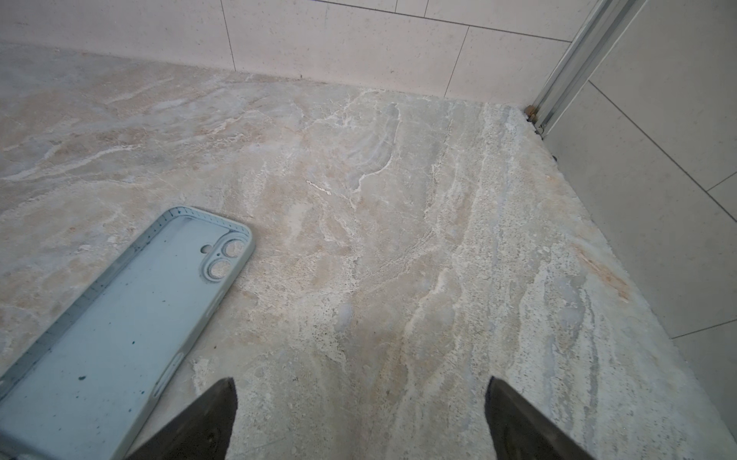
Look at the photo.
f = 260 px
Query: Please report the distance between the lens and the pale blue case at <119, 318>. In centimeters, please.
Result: about 16.1 cm
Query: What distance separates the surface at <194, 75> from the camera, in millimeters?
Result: about 334 mm
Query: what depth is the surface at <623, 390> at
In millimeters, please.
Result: about 176 mm
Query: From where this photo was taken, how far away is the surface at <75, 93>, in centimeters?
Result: about 28.7 cm
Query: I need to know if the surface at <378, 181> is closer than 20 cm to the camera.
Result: no
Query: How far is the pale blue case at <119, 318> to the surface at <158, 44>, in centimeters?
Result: about 36.8 cm
